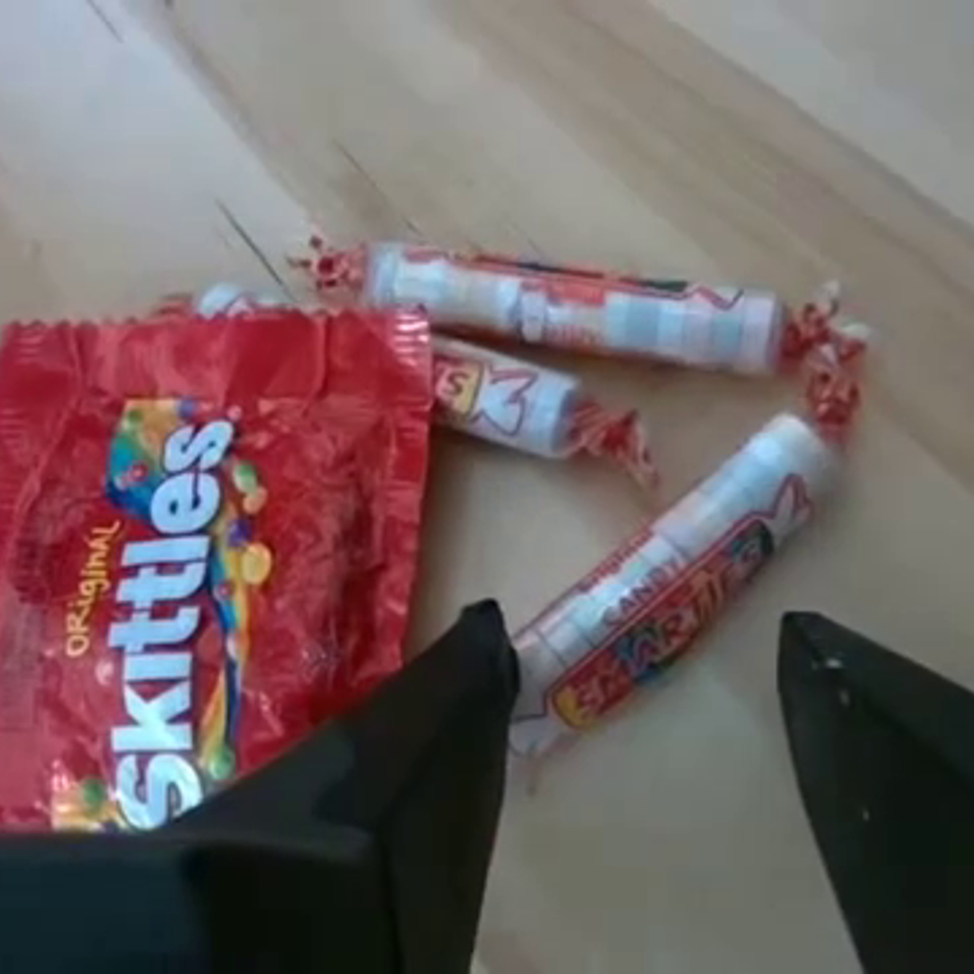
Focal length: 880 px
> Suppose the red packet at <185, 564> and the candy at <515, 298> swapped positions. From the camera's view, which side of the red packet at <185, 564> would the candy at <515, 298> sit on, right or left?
left
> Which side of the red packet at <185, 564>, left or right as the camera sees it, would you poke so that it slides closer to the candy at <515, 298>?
left
